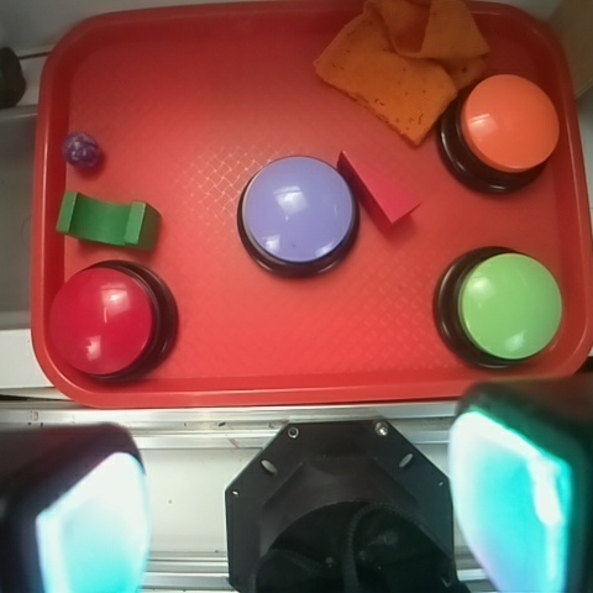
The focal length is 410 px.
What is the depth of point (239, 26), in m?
0.29
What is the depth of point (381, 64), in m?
0.29
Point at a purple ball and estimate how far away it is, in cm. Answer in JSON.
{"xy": [82, 148], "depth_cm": 28.1}
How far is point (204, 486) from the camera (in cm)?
29.3
